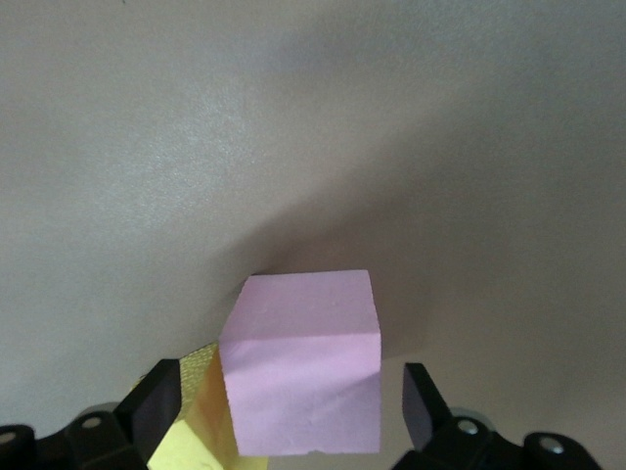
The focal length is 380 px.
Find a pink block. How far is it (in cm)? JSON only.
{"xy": [300, 337], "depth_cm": 14.5}
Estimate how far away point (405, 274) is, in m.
0.198
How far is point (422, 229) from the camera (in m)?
0.190
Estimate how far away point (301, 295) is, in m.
0.175
